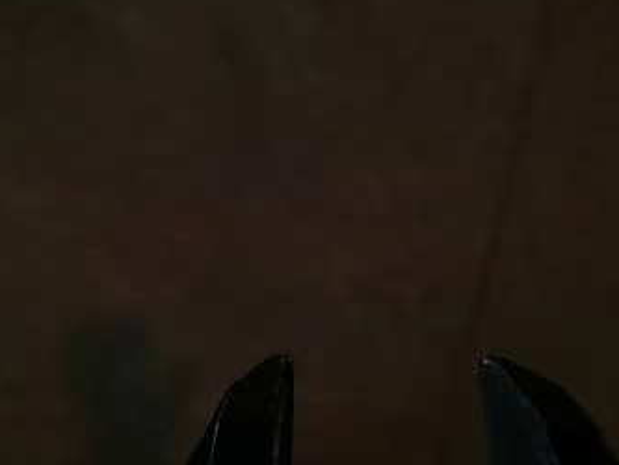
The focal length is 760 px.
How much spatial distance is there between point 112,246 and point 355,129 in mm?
200

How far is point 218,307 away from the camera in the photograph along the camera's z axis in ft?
1.972

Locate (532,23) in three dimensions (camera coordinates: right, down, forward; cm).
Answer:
(12.7, -11.8, 43.1)

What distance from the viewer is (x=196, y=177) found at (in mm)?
503

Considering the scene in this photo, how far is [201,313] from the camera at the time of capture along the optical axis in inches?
23.88

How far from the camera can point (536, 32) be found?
43.5 cm

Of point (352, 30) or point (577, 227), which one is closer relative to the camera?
point (352, 30)

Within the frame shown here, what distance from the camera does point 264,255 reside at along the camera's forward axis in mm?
559

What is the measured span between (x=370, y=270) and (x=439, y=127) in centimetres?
13.8

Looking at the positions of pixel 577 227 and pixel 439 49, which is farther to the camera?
pixel 577 227

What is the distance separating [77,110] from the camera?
18.30 inches

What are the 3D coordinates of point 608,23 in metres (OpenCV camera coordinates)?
(0.170, -0.118, 0.432)

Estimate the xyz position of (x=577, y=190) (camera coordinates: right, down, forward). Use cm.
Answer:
(18.6, -2.9, 52.1)

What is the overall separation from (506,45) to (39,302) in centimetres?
39.5

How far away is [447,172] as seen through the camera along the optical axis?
505mm

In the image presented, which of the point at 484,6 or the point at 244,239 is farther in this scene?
the point at 244,239

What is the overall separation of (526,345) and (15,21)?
464 millimetres

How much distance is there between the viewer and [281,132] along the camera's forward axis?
0.480 metres

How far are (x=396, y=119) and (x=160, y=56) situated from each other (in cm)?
14.7

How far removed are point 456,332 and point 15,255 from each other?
0.353m

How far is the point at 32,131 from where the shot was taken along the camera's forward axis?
0.476 m
